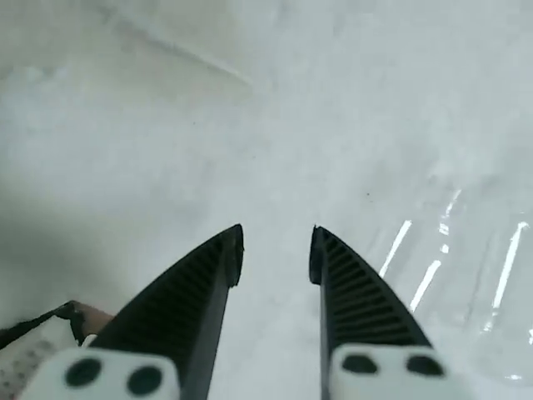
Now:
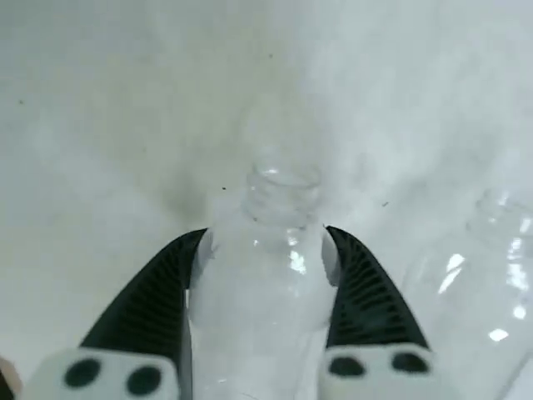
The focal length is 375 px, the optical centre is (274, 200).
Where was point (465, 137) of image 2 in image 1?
[510, 156]
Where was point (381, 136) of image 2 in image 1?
[459, 161]
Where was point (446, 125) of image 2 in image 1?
[498, 150]
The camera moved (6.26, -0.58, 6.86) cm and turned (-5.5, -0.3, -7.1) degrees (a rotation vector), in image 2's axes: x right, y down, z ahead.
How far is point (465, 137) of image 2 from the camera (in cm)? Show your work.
Match in image 1: (510, 156)
Lens distortion: small
With the camera's turn undone = (510, 156) rotated by (5.5, 0.3, 7.1) degrees = (522, 149)
Disparity in x = 522 - 465 = 57 px
Pixels from centre = 522 - 274 = 248 px
Depth = (focal length * move right - pixels from centre * move ahead) / disparity = (375 * 6.26 - 248 * 6.86) / 57 = (2347.5 - 1701.28) / 57 = 646.22 / 57 = 11.3 cm
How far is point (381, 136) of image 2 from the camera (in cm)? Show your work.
Match in image 1: (459, 161)
Lens distortion: small
With the camera's turn undone = (459, 161) rotated by (5.5, 0.3, 7.1) degrees = (469, 148)
Disparity in x = 469 - 381 = 88 px
Pixels from centre = 469 - 274 = 195 px
Depth = (focal length * move right - pixels from centre * move ahead) / disparity = (375 * 6.26 - 195 * 6.86) / 88 = (2347.5 - 1337.7) / 88 = 1009.8 / 88 = 11.5 cm
